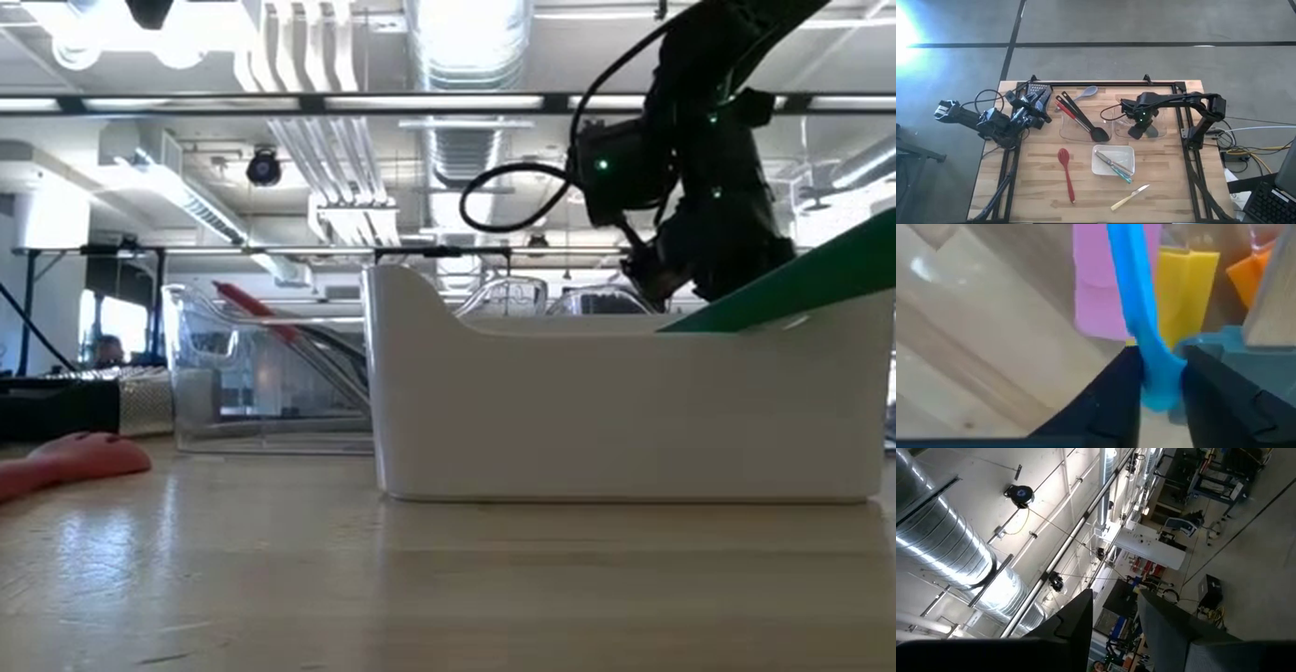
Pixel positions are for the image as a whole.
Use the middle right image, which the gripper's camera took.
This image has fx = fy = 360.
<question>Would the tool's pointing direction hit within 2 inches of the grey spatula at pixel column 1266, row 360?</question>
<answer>Yes.</answer>
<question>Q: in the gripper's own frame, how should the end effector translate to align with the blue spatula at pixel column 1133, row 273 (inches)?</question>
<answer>Left 0.4 inches and up 1.2 inches.</answer>
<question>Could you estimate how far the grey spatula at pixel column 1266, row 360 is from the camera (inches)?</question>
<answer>4.6 inches.</answer>
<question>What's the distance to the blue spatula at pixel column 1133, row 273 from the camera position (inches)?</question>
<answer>3.8 inches.</answer>
